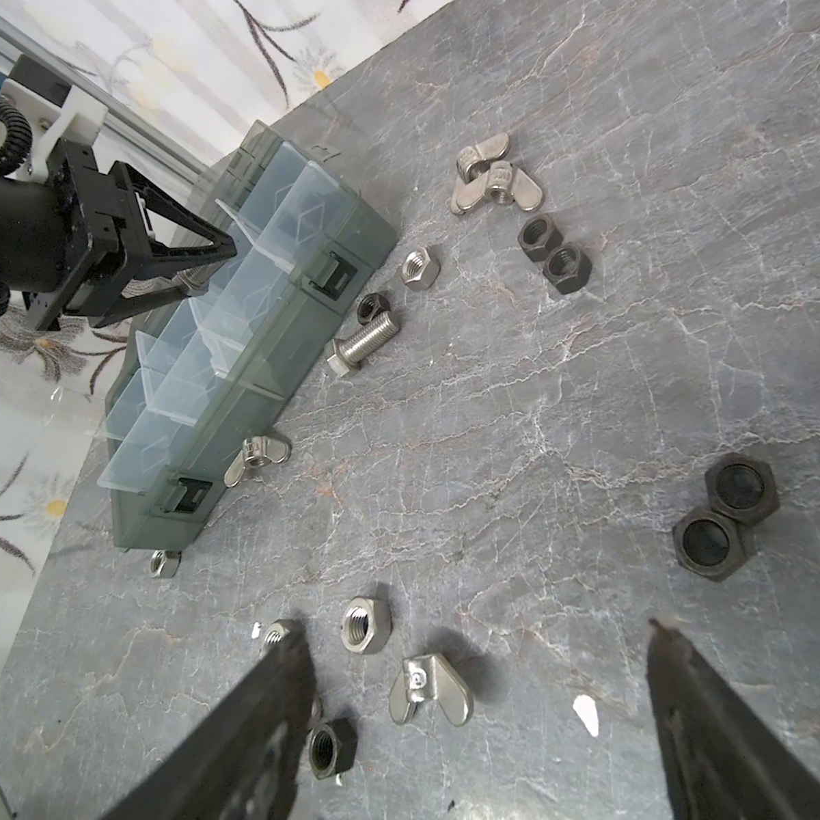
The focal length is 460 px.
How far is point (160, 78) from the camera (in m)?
0.595
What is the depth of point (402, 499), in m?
0.257
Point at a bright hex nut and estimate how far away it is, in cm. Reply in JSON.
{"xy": [367, 619], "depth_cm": 24.2}
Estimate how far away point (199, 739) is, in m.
0.065
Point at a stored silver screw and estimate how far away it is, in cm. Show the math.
Pixel: (348, 351)
Opposite edges: (328, 363), (399, 325)
Size in pixels = √((399 - 328)² + (363 - 325)²) = 81 px
Actual size ≈ 5.1 cm
Distance from the camera = focal length × actual size / size in pixels = 460 × 5.1 / 81 = 29.0 cm
